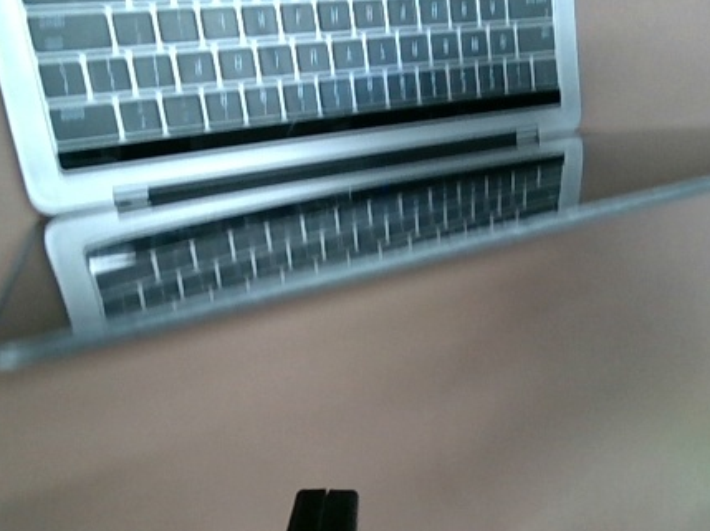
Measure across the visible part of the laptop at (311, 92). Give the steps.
True size ≈ 30.3 cm
Endpoints: (7, 111), (577, 76)
Apparent size = √((577 - 7)² + (111 - 76)²) = 571 px
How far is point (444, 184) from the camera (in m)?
0.350
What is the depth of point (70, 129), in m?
0.276
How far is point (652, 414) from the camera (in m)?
0.470
